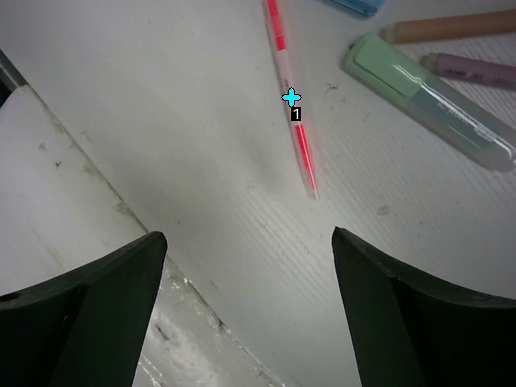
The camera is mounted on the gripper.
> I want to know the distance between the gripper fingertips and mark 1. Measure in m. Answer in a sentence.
Distance is 0.107 m.
